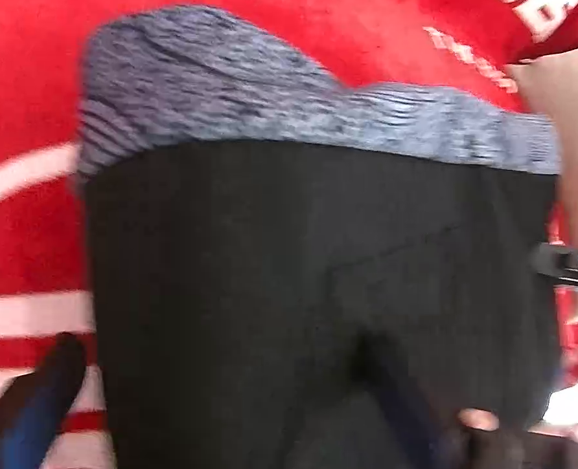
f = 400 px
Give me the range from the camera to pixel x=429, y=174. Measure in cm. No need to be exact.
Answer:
roughly 14 centimetres
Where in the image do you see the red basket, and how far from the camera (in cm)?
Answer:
not in this picture
